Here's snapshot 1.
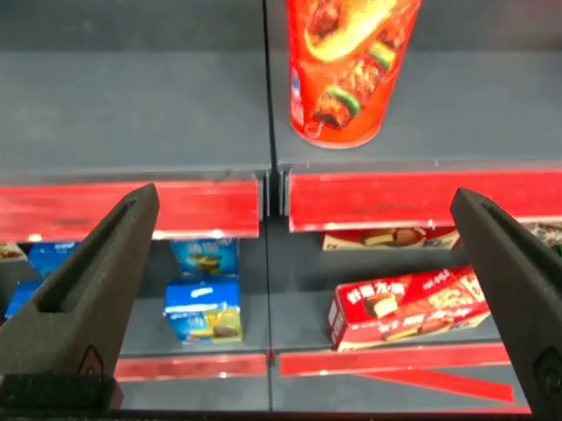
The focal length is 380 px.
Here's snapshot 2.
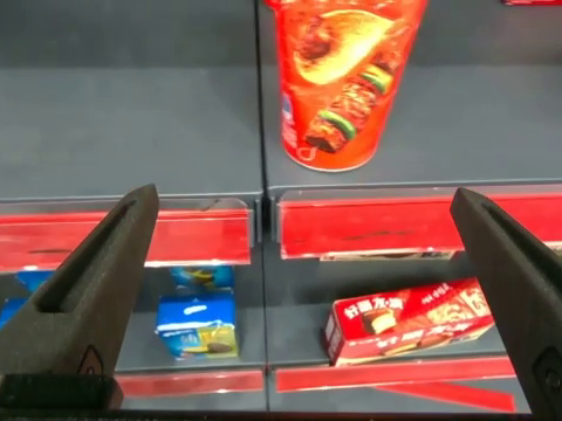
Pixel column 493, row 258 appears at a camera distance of 4.0 in.
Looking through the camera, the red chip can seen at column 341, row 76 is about 7.4 in away.
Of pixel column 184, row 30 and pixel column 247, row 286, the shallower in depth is pixel column 184, row 30.
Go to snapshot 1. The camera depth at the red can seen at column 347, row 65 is 8.0 in.
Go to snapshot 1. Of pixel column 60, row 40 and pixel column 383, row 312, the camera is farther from pixel column 383, row 312.
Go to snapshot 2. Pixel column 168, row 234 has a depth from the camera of 9.0 in.
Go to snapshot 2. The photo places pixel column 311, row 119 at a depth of 8.2 in.
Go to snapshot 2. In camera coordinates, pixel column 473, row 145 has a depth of 9.9 in.
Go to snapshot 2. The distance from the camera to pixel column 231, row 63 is 11.9 in.
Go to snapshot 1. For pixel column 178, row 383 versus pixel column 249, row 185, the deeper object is pixel column 178, row 383.
